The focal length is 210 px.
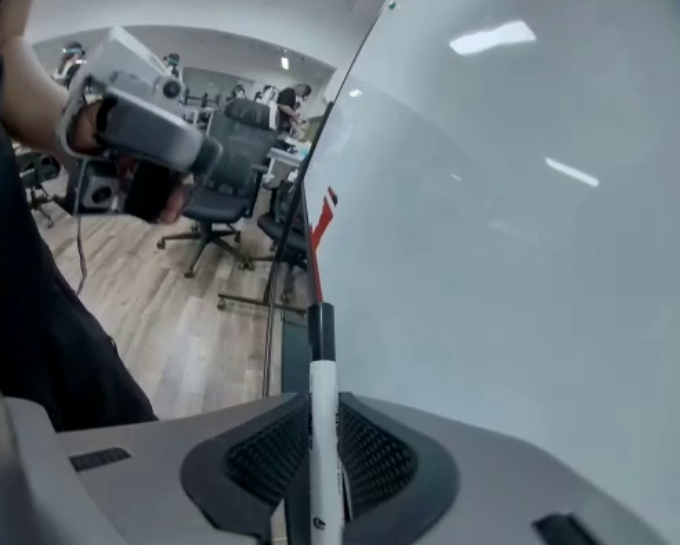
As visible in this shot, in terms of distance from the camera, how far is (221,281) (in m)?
1.32

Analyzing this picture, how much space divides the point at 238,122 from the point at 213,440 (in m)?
1.97

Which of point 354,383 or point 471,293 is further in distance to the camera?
point 354,383

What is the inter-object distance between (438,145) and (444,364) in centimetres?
15.9

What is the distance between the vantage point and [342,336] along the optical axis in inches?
8.67

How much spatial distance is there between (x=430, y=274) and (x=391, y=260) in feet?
0.15

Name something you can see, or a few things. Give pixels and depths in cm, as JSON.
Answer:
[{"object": "dark strip", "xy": [290, 357], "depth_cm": 22.6}, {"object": "whiteboard marker", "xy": [325, 461], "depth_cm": 9.0}]

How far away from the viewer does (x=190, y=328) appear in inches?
38.08

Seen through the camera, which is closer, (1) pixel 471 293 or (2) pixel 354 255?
(1) pixel 471 293

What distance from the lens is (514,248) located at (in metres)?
0.09

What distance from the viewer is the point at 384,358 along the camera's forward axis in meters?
0.15

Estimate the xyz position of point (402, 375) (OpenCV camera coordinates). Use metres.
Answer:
(0.043, 0.069, 0.129)

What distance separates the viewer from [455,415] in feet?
0.28

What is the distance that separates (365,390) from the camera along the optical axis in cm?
15.9

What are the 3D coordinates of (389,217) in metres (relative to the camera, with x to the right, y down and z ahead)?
(0.046, -0.052, 0.196)

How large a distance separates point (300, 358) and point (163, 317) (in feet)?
3.88

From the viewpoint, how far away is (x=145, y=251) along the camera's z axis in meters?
1.21

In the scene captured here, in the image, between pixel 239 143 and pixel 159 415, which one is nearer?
pixel 159 415
